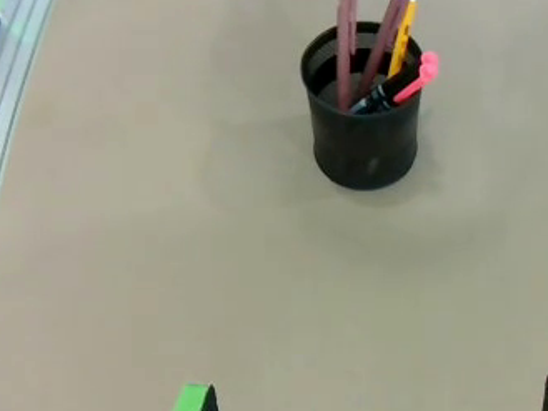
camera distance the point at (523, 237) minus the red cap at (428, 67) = 5.8 centimetres
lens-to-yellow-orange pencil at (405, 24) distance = 38.5 centimetres
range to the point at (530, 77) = 48.7 centimetres
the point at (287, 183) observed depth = 47.1 centimetres
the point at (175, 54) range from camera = 55.3 centimetres
